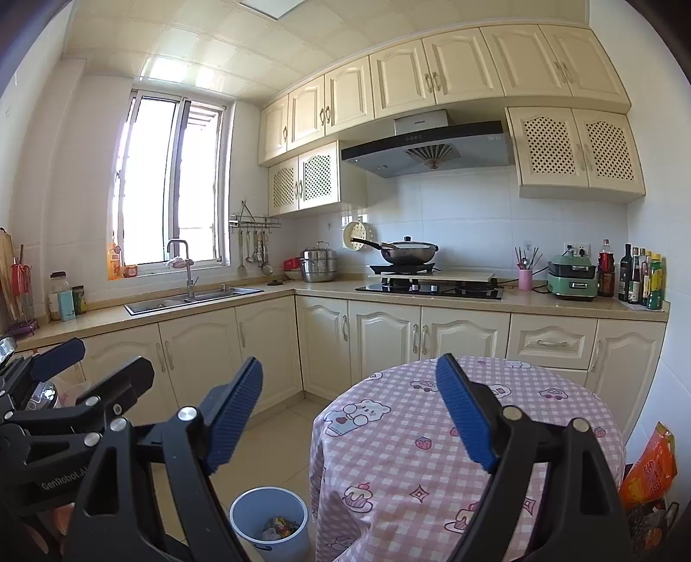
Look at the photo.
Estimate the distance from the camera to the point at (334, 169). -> The camera sees the point at (334, 169) at a depth of 1.62 meters.
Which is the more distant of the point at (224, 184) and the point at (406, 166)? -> Checking the point at (224, 184) against the point at (406, 166), the farther from the camera turns out to be the point at (224, 184).
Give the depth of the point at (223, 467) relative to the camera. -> By my estimate, the point at (223, 467) is 0.99 meters from the camera.
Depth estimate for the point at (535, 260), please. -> The point at (535, 260) lies at roughly 1.25 meters from the camera.
